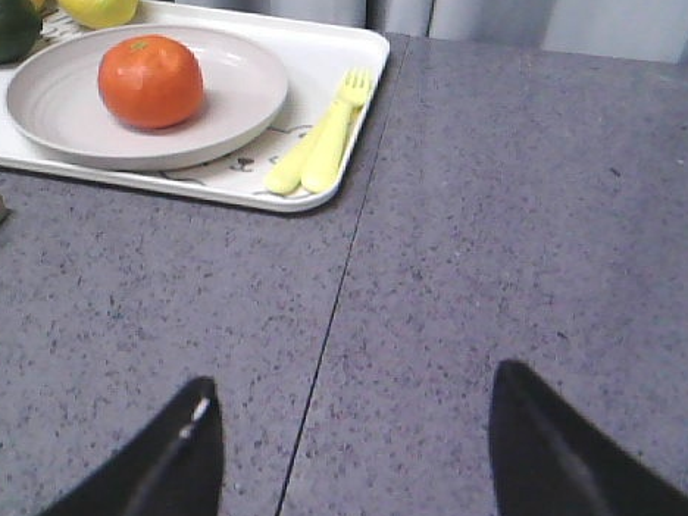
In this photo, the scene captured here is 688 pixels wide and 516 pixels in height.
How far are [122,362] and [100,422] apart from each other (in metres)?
0.035

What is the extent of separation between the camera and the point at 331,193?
0.457 m

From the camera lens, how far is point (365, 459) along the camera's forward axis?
0.328m

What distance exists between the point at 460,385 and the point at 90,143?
0.308 m

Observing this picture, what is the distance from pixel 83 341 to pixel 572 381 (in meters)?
0.248

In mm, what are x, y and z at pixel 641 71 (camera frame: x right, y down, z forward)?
(261, -164, 629)

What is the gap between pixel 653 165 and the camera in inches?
20.36

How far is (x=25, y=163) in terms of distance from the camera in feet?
1.541

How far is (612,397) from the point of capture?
14.20 inches

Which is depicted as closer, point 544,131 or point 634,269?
point 634,269

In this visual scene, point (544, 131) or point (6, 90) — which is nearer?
point (6, 90)

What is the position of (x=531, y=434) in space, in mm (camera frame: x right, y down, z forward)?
(24, 22, 93)

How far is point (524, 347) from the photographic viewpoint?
1.255 feet

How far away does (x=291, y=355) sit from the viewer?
37.0 cm

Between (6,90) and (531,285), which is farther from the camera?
(6,90)

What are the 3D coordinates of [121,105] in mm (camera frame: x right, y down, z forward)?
(-151, -104, 489)

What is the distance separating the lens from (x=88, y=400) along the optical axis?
1.132 feet

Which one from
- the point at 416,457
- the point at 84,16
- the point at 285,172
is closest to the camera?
the point at 416,457

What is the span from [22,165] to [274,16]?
0.912 ft

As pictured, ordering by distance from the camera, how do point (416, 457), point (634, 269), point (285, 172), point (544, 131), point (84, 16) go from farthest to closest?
point (84, 16) → point (544, 131) → point (285, 172) → point (634, 269) → point (416, 457)

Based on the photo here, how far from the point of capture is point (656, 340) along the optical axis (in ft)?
1.282

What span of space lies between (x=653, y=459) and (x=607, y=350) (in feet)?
0.212

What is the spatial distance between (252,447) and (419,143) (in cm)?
27.8
